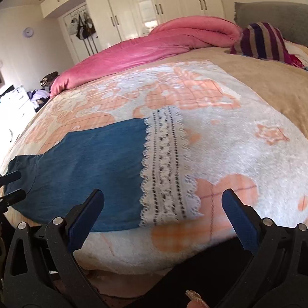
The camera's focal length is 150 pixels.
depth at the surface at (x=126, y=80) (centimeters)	57.1
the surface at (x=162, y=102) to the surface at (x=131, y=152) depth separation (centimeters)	10.6
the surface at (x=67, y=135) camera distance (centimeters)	33.1
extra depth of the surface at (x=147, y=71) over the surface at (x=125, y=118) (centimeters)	24.7
